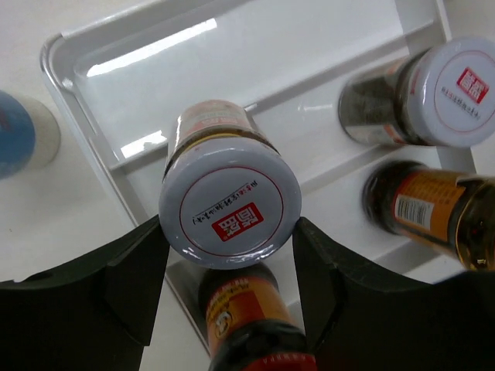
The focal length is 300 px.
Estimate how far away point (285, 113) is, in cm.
24.8
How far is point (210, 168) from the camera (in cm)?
11.9
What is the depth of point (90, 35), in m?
0.19
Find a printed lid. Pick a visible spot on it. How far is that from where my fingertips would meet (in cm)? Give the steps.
Where the fingertips would meet: at (230, 222), depth ≈ 14.9 cm
Printed lid: at (229, 205), depth ≈ 12.6 cm
Ahead = object depth − fingertip depth = 12.6 − 14.9 = -2.3 cm
Right of the fingertips ≈ 0.0 cm
Down from the fingertips ≈ -1.0 cm
Straight-line distance = √(ahead² + right² + down²) = √((-2.3)² + 0.0² + (-1.0)²) = 2.5 cm
